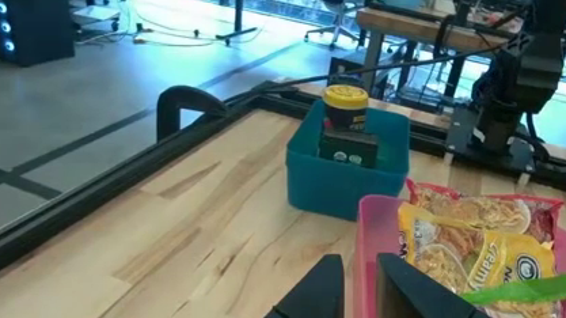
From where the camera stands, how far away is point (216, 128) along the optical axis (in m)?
0.618

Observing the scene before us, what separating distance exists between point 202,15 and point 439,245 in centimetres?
484.6

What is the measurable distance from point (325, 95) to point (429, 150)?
0.229 meters

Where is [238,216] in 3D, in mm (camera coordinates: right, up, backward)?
(-44, -59, -447)

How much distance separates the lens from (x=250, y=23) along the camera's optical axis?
15.952 feet

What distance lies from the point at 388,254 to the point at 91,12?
4.530m

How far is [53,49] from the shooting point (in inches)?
133.61

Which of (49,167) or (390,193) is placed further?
(49,167)

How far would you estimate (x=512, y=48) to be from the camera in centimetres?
54.9

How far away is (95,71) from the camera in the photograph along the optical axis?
3353mm

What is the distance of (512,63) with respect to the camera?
541 millimetres

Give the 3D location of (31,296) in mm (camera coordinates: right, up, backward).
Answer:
(-182, -101, -329)

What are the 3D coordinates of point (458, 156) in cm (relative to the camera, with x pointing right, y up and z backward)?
(25.8, 0.3, -62.8)

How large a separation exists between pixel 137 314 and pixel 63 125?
8.052ft

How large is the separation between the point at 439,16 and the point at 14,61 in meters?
2.857

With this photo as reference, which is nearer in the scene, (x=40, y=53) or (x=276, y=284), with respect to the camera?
(x=276, y=284)

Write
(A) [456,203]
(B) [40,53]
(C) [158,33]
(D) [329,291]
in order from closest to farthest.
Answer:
1. (D) [329,291]
2. (A) [456,203]
3. (B) [40,53]
4. (C) [158,33]

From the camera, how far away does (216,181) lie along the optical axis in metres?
0.507

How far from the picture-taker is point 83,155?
7.352 feet

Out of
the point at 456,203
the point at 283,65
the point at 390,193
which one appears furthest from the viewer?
the point at 283,65

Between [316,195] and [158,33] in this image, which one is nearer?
[316,195]

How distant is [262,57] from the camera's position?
4.099 m

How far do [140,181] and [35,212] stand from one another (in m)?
0.117
